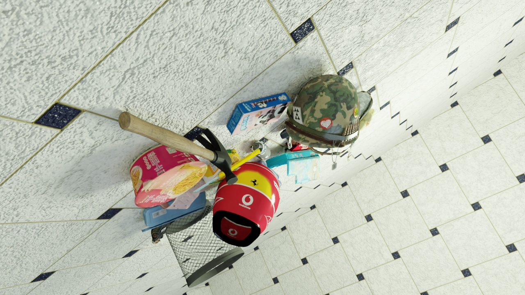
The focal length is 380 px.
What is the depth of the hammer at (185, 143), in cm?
76.7
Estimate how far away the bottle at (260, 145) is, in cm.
114.5
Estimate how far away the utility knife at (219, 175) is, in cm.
105.0
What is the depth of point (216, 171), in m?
1.07
